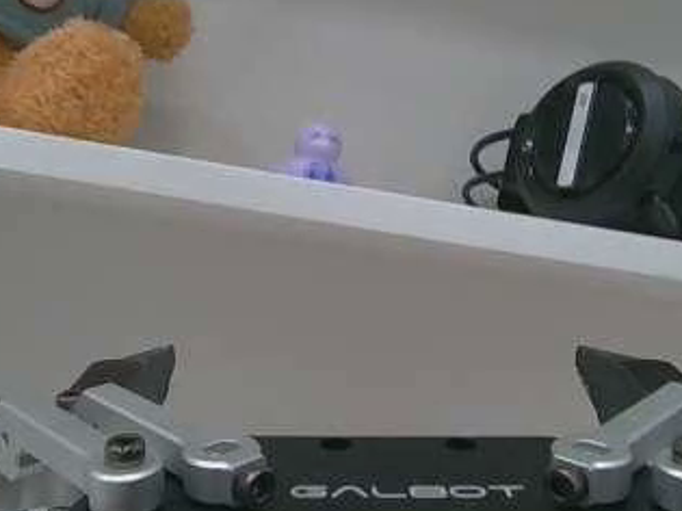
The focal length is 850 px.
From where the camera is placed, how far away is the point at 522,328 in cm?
62.8

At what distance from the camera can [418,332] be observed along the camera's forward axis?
0.62 metres

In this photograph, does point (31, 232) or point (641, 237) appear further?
point (31, 232)

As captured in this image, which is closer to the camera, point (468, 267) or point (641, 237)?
point (641, 237)

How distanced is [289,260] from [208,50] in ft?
0.53

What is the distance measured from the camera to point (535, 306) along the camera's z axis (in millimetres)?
629

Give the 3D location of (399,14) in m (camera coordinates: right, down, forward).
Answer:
(0.044, -0.181, 0.622)

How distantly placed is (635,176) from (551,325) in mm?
235

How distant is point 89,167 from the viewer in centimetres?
36.0

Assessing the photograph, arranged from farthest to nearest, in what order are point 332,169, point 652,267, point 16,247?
point 16,247 > point 332,169 > point 652,267

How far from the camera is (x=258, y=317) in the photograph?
0.60 meters

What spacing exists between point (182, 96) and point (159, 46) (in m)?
0.09

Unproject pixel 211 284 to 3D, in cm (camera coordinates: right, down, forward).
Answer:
(-9.1, 2.0, 59.8)

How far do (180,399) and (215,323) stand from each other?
0.06m

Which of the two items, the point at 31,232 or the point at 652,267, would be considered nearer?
the point at 652,267

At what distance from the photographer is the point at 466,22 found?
63.0 centimetres

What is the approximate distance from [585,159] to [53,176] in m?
0.26

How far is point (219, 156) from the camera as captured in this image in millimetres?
600

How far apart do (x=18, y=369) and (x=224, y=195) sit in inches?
11.38

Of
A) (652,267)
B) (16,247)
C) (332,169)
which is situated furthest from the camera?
(16,247)

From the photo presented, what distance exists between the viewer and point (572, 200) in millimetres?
435

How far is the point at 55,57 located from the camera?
1.293 feet

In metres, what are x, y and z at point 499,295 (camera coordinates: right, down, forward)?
(0.115, 0.028, 0.625)
